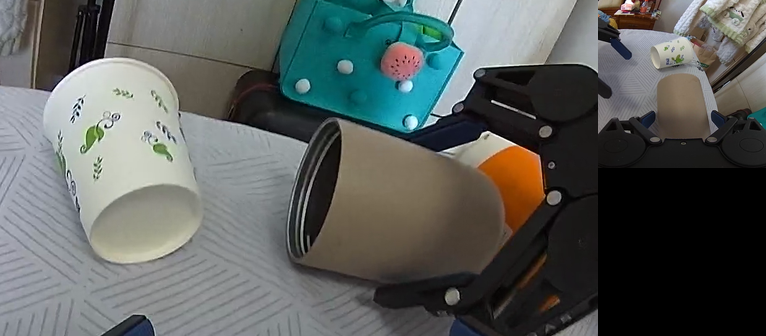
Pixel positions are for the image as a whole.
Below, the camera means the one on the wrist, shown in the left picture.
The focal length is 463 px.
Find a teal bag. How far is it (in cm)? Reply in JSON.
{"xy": [366, 60], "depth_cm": 74.7}
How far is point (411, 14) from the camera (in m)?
0.69
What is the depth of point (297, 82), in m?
0.78
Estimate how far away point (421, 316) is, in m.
0.25
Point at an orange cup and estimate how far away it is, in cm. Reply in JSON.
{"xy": [514, 183], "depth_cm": 28.9}
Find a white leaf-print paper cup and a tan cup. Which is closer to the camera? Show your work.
White leaf-print paper cup: at (125, 177), depth ≈ 17.2 cm
Tan cup: at (390, 208), depth ≈ 20.7 cm
Depths: 17.2 < 20.7
Closer: white leaf-print paper cup
